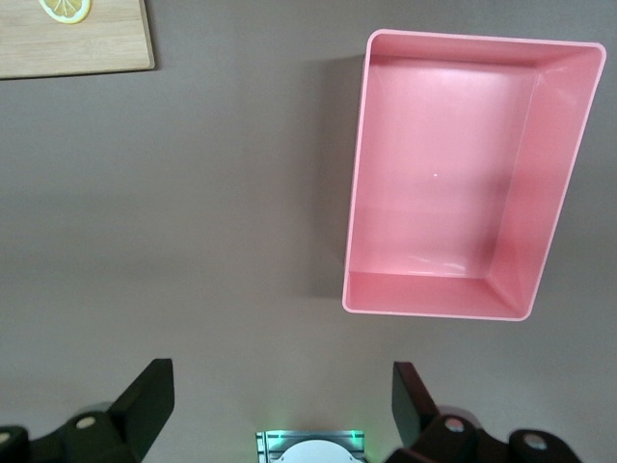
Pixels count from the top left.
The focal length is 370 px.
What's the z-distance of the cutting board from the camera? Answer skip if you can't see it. around 448 mm
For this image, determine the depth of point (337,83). around 476 mm
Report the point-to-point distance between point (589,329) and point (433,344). around 248 mm
